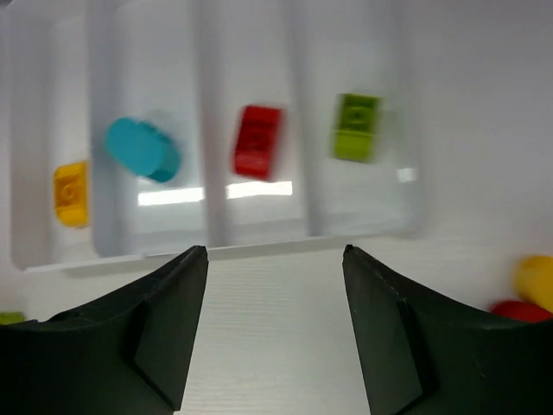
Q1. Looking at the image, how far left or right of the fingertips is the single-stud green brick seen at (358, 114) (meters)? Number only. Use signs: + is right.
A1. 0.063

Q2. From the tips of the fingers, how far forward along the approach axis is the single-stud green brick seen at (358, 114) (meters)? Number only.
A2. 0.141

